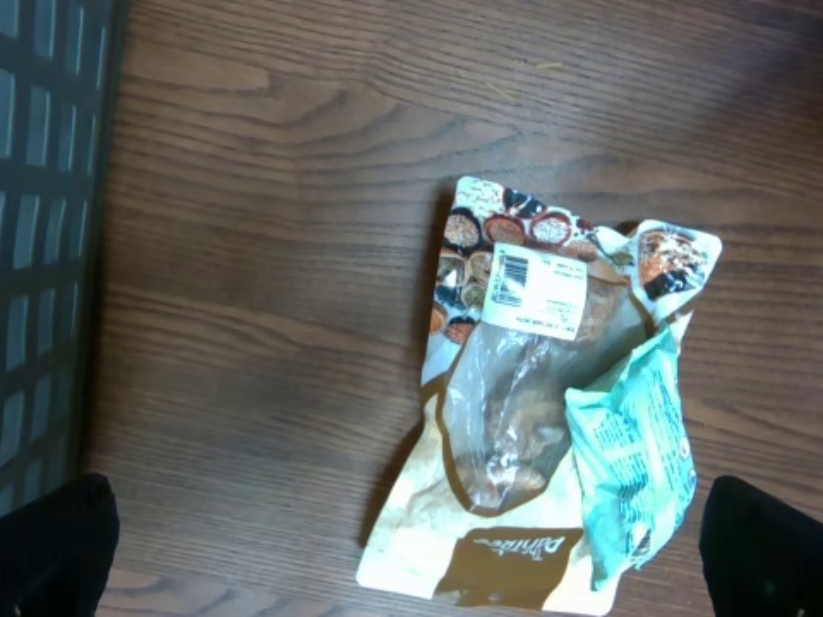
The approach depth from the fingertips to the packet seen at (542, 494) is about 150 millimeters.
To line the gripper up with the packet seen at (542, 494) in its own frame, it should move 74 millimeters right and 143 millimeters down.
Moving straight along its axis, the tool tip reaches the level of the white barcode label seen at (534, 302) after 178 millimeters.
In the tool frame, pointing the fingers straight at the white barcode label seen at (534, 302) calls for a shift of 65 millimeters right and 45 millimeters down.
